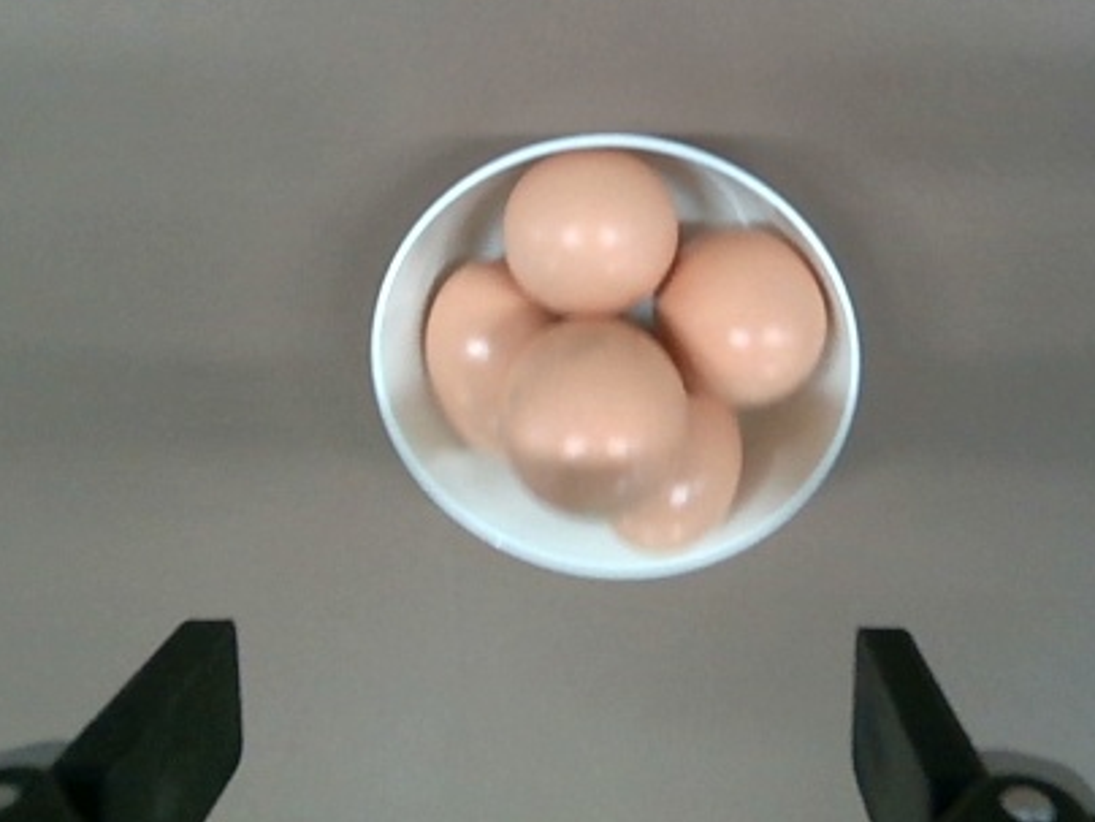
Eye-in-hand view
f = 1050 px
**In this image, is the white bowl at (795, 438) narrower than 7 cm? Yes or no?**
no

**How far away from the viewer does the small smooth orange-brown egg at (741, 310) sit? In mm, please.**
246

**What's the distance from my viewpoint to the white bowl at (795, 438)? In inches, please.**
10.7

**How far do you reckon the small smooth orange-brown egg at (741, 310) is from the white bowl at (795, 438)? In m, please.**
0.045

